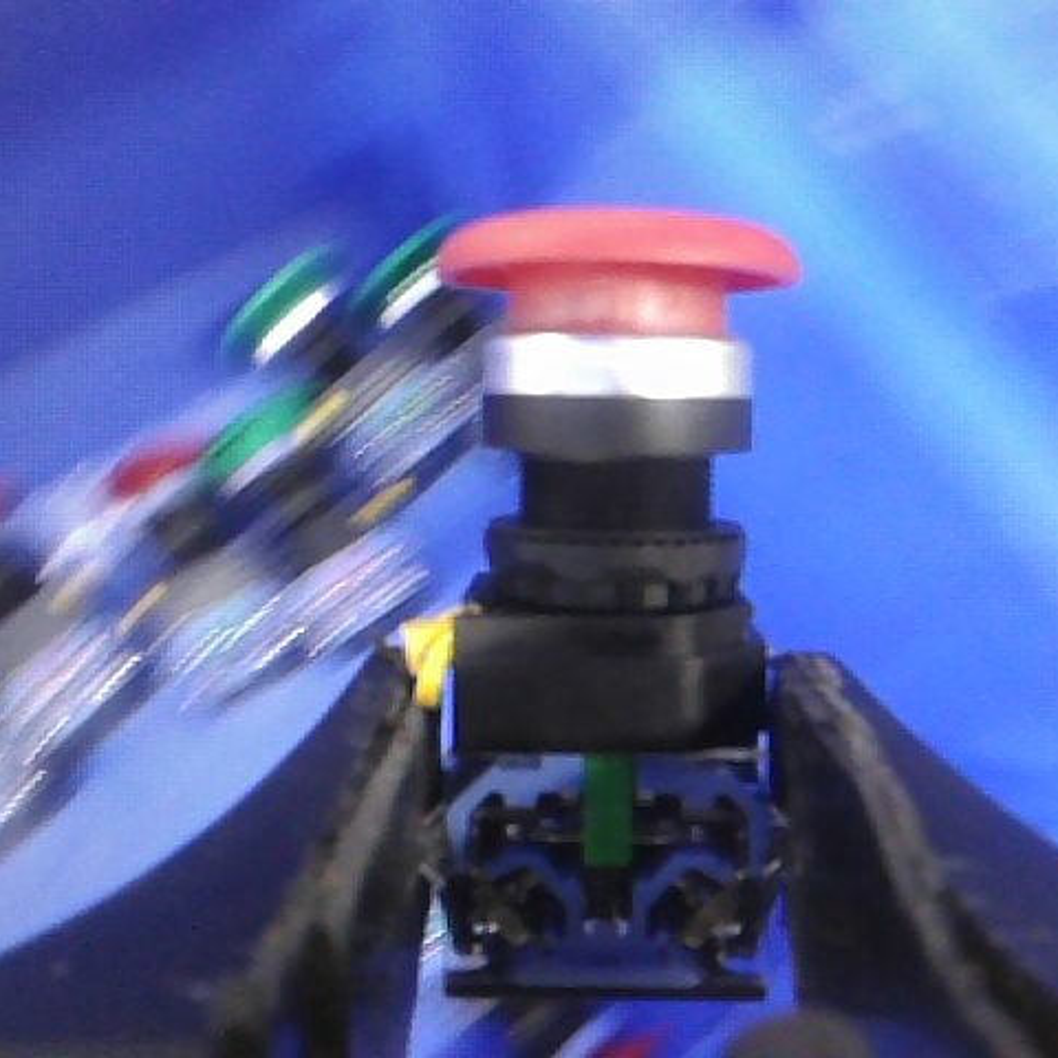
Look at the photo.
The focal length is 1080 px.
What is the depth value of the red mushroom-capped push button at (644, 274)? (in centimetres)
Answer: 11
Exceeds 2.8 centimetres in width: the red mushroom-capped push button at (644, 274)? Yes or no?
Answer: no
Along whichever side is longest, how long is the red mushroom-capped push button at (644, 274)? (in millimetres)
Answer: 37
